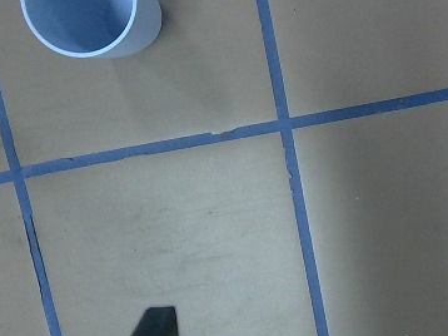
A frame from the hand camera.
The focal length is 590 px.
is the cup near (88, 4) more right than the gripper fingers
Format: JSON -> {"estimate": false}
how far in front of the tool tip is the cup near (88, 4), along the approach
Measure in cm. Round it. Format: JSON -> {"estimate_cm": 34}
